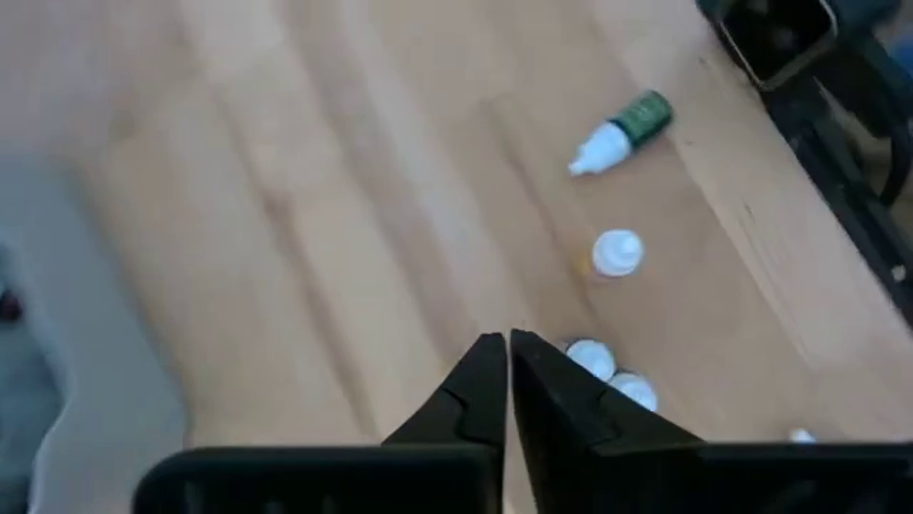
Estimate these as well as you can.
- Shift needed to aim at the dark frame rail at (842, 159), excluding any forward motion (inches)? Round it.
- right 6 in; up 1 in
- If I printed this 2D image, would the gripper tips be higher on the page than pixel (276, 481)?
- yep
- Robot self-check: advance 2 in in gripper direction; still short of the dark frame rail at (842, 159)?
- yep
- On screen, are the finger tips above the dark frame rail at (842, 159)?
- nope
